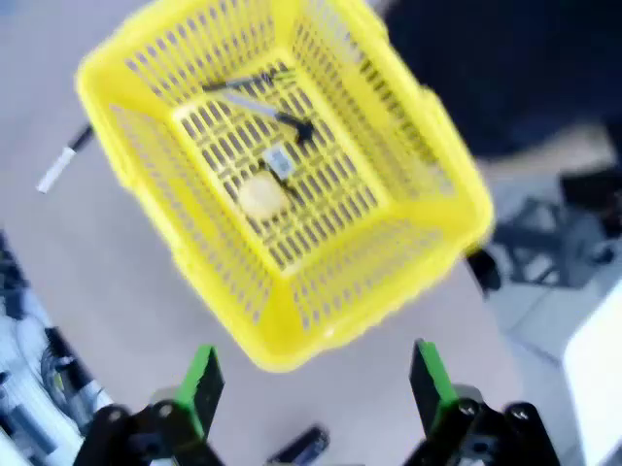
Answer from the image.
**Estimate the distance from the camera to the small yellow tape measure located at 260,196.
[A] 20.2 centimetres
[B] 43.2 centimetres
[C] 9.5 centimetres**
[B] 43.2 centimetres

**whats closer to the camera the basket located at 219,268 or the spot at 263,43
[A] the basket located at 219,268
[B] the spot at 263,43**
[A] the basket located at 219,268

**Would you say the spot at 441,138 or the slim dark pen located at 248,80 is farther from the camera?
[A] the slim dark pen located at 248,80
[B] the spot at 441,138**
[A] the slim dark pen located at 248,80

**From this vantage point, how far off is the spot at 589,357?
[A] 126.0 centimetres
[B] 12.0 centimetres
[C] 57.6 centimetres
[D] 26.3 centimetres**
[C] 57.6 centimetres

